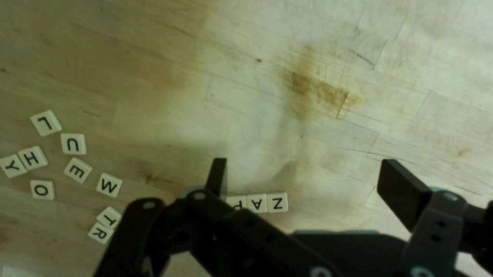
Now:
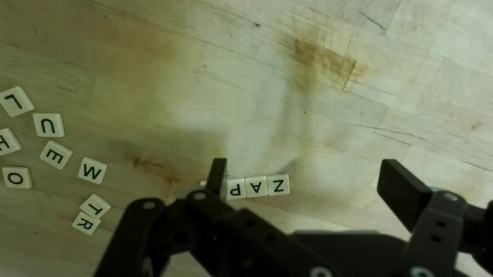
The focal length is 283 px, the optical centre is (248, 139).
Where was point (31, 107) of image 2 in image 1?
[60, 128]
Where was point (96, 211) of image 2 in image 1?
[110, 221]
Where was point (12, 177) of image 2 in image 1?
[38, 189]
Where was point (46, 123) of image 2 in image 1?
[71, 142]
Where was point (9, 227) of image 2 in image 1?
[32, 235]
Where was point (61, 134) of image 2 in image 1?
[84, 152]
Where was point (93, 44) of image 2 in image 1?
[116, 75]
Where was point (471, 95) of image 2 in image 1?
[456, 124]
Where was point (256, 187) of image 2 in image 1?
[257, 204]
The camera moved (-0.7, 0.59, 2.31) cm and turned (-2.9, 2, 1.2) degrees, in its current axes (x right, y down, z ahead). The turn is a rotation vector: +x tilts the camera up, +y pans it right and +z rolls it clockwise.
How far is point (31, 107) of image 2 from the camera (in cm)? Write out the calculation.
Match in image 1: (60, 128)
Lens distortion: small
Without the rotation = (60, 128) rotated by (2.9, -2, -1.2) degrees = (44, 117)
Disparity in x = 44 - 31 = 13 px
Pixels from centre = 44 - 248 = -204 px
Depth = (focal length * move right - pixels from centre * move ahead) / disparity = (283 * (-0.7) - (-204) * 2.31) / 13 = (-198.1 - (-471.24)) / 13 = 273.14 / 13 = 21.0 cm
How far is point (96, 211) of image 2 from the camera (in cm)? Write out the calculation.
Match in image 1: (110, 221)
Lens distortion: small
Without the rotation = (110, 221) rotated by (2.9, -2, -1.2) degrees = (101, 210)
Disparity in x = 101 - 96 = 5 px, too small to triangulate
Depth by eye ≈ 24.5 cm
